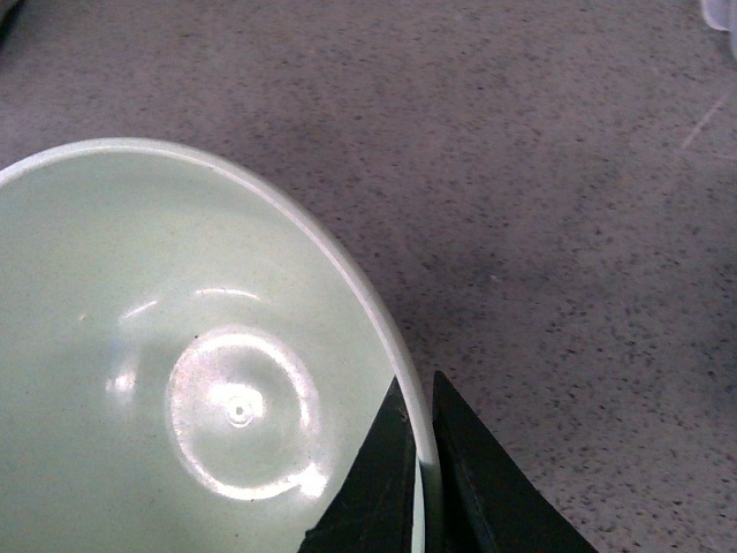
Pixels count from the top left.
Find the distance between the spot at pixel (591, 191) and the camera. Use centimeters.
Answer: Approx. 22 centimeters
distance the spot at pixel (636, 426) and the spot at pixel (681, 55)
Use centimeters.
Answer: Approx. 18 centimeters
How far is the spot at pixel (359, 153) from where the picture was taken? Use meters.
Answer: Approx. 0.25 meters
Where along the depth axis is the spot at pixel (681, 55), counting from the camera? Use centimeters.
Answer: Approx. 22 centimeters
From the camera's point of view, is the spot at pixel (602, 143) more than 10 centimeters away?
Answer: Yes
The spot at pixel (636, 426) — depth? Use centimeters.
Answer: Approx. 19 centimeters
